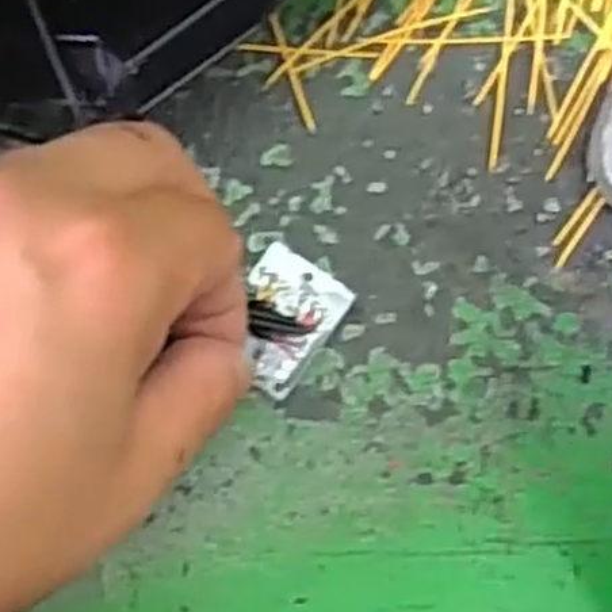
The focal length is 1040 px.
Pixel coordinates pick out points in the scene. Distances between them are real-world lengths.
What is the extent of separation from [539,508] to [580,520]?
0.012m

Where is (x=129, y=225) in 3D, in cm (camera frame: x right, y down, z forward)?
(-3.2, -1.4, 18.5)

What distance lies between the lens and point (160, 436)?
204 mm

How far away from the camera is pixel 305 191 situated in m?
0.264

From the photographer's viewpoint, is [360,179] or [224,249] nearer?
[224,249]

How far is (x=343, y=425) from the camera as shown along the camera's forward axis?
26.2 cm

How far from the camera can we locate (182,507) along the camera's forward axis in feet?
0.832

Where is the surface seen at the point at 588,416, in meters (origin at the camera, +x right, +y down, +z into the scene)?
(0.074, 0.029, 0.272)

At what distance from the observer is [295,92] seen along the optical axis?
263 mm

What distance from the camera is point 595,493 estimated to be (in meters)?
0.271

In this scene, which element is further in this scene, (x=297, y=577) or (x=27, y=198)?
(x=297, y=577)

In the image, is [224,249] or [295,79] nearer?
[224,249]

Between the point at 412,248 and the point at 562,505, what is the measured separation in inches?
3.03

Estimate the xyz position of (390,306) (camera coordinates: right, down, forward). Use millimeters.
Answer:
(22, 0, 266)

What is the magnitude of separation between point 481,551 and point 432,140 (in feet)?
0.349

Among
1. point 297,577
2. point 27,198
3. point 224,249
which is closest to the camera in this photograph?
point 27,198

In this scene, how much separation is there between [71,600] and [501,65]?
173mm

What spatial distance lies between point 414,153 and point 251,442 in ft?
0.279

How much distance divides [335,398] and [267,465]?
0.94 inches

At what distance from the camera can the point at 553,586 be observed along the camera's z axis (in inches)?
10.52

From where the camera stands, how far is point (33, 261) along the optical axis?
17.6 centimetres

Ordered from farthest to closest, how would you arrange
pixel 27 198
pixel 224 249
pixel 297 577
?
pixel 297 577 → pixel 224 249 → pixel 27 198

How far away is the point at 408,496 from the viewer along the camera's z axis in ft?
0.861
